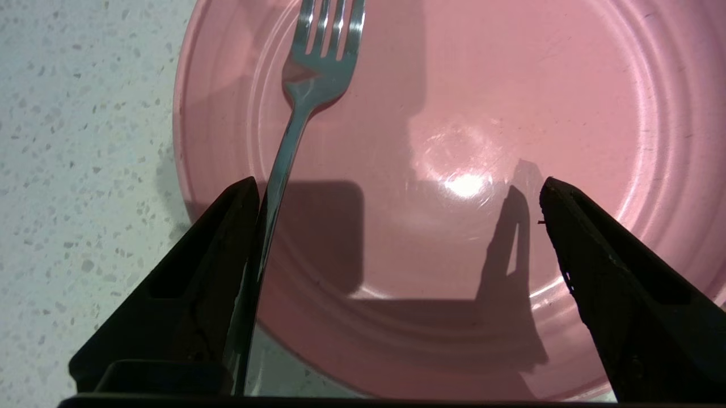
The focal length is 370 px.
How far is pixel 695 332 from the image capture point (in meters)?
0.065

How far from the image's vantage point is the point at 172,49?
0.143 m

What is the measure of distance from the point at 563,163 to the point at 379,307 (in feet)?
0.279

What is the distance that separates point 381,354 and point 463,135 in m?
0.083

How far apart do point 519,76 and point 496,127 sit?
0.067 ft

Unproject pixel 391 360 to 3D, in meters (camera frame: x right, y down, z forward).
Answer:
(0.009, 0.051, 0.123)

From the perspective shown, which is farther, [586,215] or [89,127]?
[89,127]

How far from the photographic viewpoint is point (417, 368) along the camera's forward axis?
0.123 meters

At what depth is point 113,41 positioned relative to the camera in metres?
0.144

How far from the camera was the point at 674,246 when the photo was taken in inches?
4.92

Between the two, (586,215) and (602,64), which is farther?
(602,64)

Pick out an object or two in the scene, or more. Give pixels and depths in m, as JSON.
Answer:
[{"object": "pink plate", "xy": [454, 113], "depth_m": 0.135}]

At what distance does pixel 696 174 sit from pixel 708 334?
89 mm

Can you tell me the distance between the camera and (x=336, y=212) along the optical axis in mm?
135

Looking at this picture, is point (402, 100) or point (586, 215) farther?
point (402, 100)

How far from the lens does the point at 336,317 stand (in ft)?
0.417

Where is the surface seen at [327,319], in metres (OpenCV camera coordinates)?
(-0.012, 0.038, 0.126)

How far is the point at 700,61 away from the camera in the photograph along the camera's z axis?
124 millimetres
